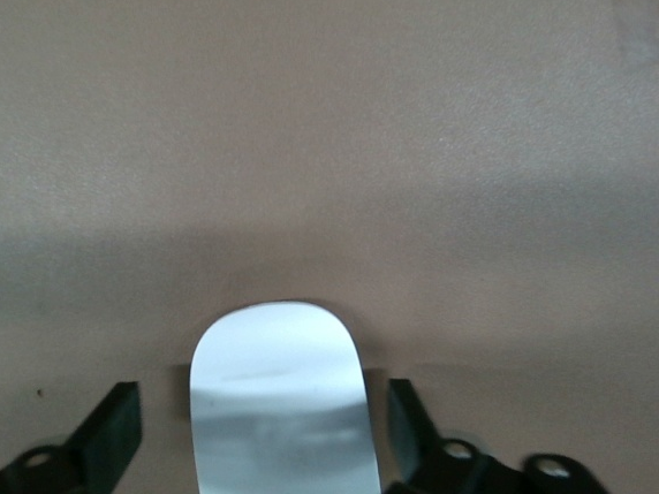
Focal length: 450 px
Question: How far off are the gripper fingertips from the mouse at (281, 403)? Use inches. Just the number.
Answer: 0.5

